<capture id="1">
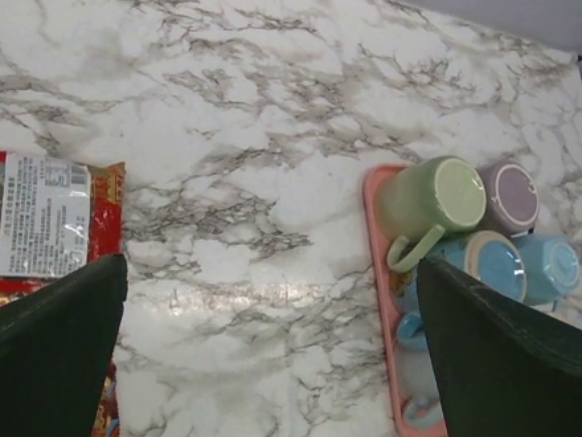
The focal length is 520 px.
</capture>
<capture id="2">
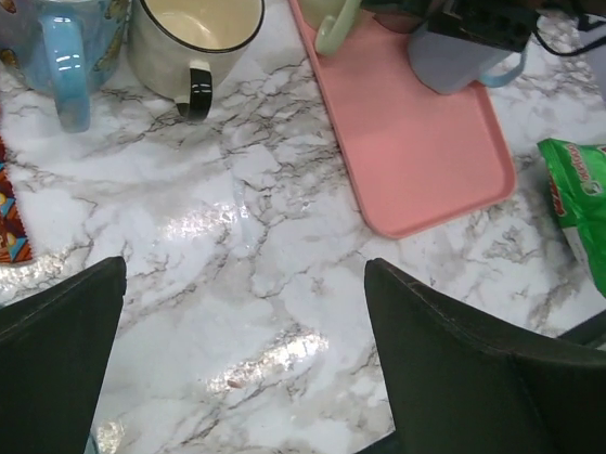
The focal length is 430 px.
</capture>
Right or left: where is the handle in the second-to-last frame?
right
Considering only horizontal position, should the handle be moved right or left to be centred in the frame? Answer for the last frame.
right
